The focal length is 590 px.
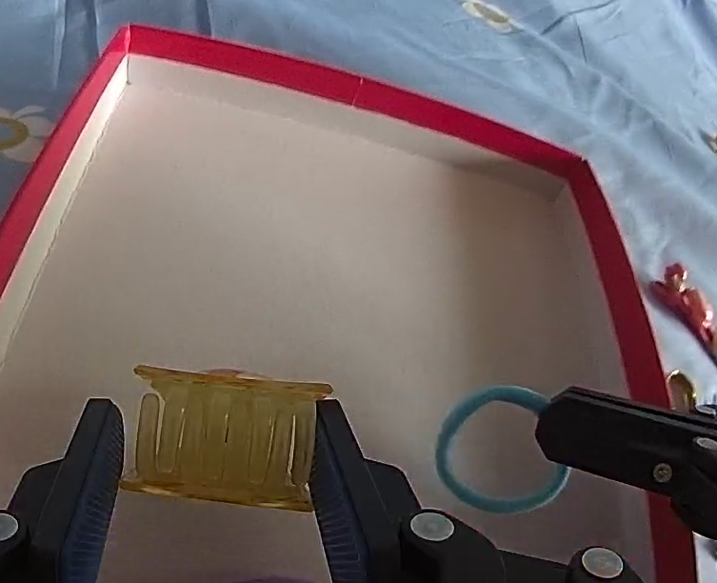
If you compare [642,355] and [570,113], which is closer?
[642,355]

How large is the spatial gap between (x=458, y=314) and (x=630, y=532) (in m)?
0.099

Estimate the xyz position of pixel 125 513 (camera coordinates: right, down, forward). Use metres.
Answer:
(-0.054, 0.055, 0.127)

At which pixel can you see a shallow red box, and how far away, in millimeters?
(239, 51), 214 millimeters

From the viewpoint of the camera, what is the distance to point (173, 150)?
201mm

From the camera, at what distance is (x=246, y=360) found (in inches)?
6.50

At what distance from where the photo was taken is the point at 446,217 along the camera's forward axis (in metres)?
0.232

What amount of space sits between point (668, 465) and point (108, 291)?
6.34 inches

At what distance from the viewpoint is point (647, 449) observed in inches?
5.23

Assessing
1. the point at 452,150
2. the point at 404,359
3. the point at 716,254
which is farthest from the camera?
the point at 716,254

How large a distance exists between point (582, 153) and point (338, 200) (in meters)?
0.144

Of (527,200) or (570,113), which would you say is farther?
(570,113)

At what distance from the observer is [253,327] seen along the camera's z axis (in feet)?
0.566

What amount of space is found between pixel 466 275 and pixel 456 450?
0.070 m

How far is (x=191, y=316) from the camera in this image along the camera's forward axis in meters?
0.167

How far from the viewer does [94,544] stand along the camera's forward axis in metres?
0.080

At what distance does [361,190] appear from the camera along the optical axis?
22.4 cm

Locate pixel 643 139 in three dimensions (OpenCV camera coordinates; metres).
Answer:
(0.184, -0.090, 0.331)
